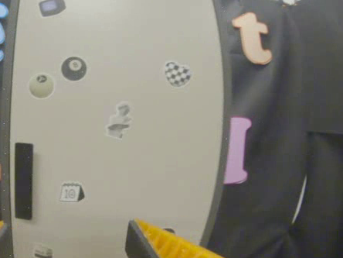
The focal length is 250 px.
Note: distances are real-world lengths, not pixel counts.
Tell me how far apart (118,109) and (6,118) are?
0.19m

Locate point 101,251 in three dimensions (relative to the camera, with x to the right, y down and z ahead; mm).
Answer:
(-105, 252, 396)

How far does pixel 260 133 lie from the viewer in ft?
3.58

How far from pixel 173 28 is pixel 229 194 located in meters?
0.88

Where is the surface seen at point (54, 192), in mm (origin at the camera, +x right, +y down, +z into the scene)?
(-185, 122, 370)

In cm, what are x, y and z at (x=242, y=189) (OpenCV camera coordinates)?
(33.9, 29.5, 108.9)

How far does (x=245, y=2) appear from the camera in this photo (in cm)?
109.7

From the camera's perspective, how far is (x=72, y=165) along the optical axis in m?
0.38

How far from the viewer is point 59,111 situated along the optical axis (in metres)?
0.37

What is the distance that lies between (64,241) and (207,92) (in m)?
0.38

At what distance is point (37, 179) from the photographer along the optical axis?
36.2cm

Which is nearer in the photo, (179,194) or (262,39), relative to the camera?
(179,194)

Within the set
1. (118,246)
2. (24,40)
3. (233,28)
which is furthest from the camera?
(233,28)

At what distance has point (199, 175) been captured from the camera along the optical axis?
0.43 m

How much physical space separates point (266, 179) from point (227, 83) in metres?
0.84

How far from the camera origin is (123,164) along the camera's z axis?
1.300 ft

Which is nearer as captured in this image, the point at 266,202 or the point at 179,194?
the point at 179,194

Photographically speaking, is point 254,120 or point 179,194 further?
point 254,120

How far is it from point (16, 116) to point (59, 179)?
14.0cm

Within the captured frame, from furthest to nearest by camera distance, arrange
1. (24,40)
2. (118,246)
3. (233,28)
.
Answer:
(233,28), (118,246), (24,40)

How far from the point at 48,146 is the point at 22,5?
29.8 centimetres

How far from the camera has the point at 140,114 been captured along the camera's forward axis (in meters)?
0.40

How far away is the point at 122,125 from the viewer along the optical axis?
1.290ft
